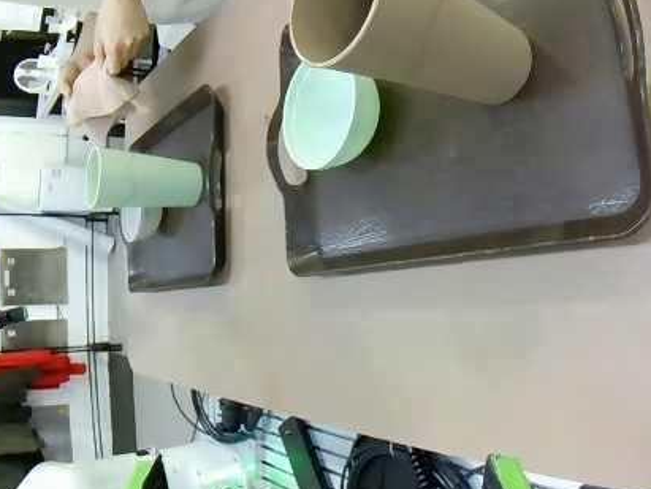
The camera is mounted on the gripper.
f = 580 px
### If I'm looking through this camera, how far away is pixel x=415, y=472? (in millimetres)
636 millimeters

### Which is closest to the camera between pixel x=529, y=439 and pixel x=314, y=483?
pixel x=529, y=439

### Which one is more in the foreground, pixel x=281, y=459 or pixel x=453, y=62?
pixel x=453, y=62

### Find out if pixel x=301, y=204 is farther than 300 millimeters from the camera
(yes/no)
yes

